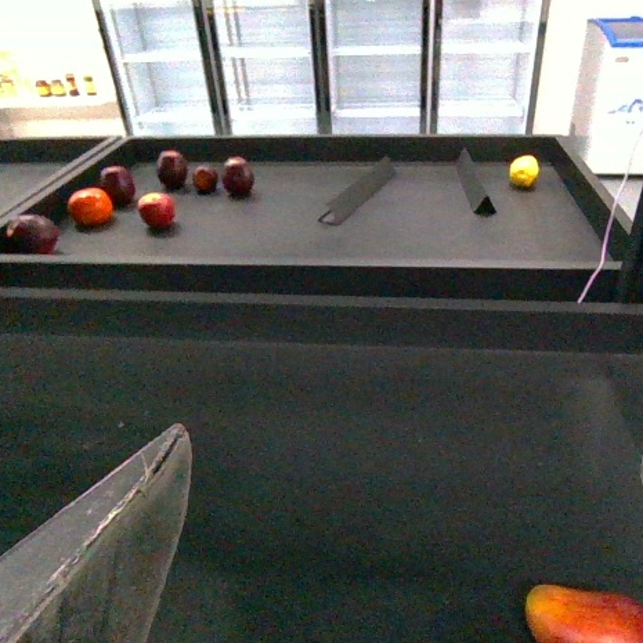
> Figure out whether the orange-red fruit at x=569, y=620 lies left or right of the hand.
Right
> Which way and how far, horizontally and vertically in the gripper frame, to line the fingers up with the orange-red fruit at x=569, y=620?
0.150 metres to the right and 0.353 metres down
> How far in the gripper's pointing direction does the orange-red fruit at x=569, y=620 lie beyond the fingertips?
0.185 metres
